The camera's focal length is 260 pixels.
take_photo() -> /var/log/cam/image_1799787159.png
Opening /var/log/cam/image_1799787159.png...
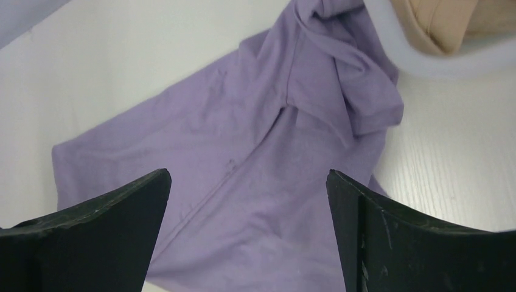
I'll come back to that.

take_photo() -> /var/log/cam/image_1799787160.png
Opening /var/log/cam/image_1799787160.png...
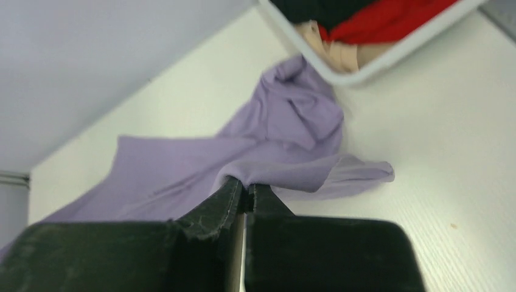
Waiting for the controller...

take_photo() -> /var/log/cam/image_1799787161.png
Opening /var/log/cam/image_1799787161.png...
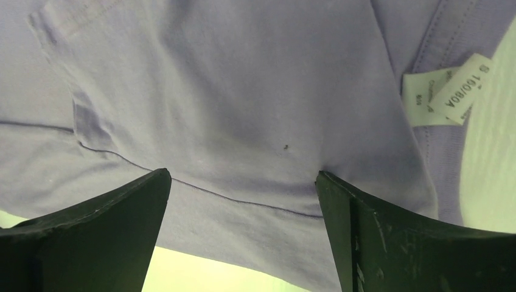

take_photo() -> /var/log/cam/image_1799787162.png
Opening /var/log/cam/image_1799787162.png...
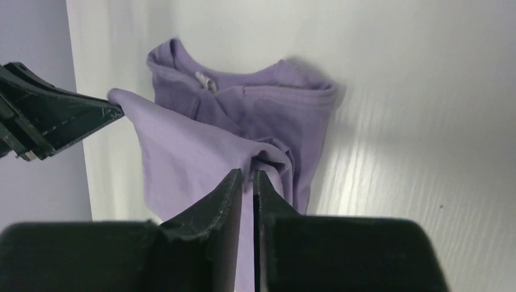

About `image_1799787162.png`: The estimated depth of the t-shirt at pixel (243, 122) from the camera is 24.9 cm.
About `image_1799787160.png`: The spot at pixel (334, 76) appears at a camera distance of 32.2 cm.
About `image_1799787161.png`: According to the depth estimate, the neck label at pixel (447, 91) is 11.0 cm from the camera.
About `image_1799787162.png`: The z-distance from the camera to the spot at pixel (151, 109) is 27.0 cm.
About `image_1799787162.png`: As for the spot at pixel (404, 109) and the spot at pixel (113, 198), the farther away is the spot at pixel (113, 198).
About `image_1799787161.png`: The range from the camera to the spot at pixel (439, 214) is 13.9 cm.
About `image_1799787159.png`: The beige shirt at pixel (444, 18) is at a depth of 16.2 cm.
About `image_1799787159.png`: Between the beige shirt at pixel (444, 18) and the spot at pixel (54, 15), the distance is 66.5 cm.
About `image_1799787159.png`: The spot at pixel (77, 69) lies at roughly 48.5 cm from the camera.
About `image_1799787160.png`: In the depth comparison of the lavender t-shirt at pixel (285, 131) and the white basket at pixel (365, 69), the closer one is the white basket.
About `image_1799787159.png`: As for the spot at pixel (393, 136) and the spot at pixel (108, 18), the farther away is the spot at pixel (108, 18).
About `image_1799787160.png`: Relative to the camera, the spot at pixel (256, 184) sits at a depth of 11.6 cm.
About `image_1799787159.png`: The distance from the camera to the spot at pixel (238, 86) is 33.3 cm.
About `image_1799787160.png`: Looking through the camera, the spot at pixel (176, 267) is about 3.9 cm away.
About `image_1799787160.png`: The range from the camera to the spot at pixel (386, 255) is 3.1 cm.
